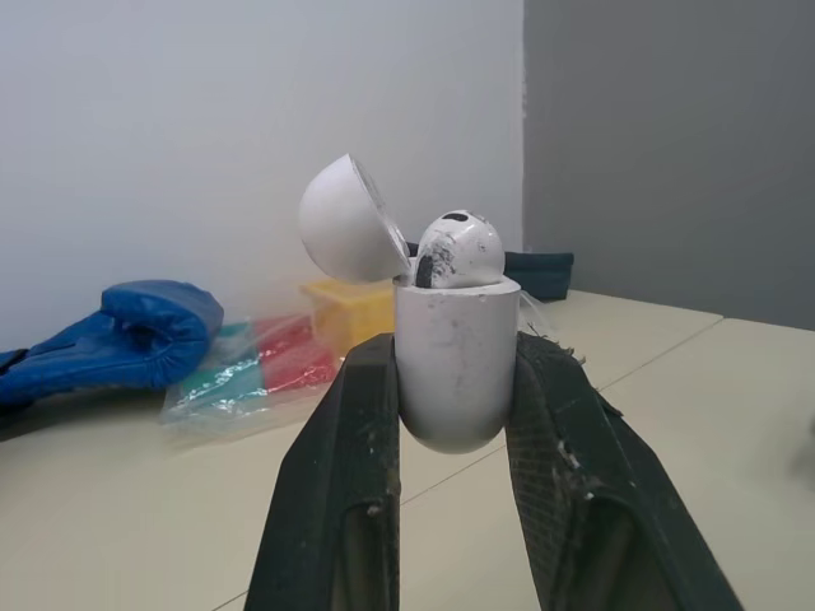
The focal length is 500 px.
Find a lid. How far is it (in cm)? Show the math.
Position in the image: (349, 236)
Edges: (317, 174), (374, 281)
Size in pixels = sqrt((374 - 317)^2 + (281 - 174)^2) = 121 px
True size: about 2.0 cm
Depth = focal length * true size / size in pixels = 500 * 2.0 / 121 = 8.3 cm
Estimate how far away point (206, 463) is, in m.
0.372
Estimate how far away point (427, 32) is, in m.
0.752
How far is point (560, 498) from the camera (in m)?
0.063
